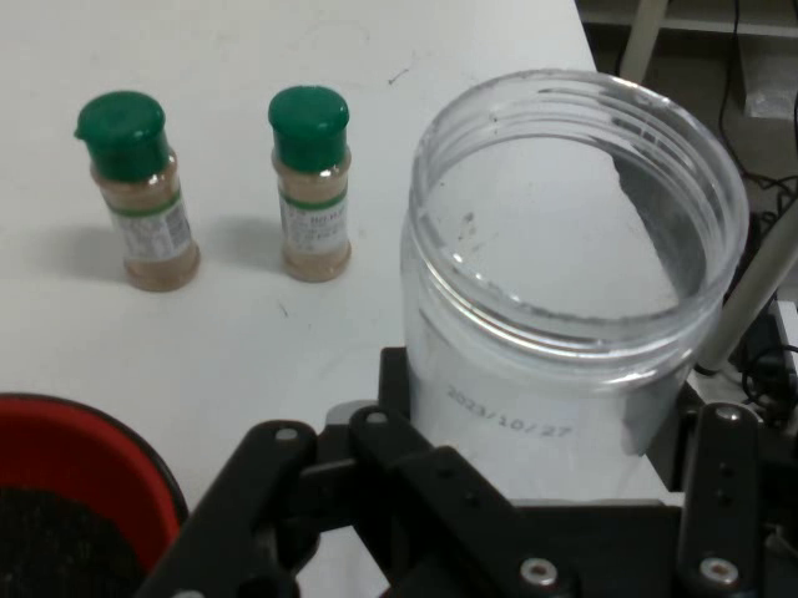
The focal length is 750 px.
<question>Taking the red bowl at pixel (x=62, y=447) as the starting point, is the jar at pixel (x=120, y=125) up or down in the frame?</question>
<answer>Up</answer>
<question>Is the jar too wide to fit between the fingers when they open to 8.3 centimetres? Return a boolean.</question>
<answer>False</answer>
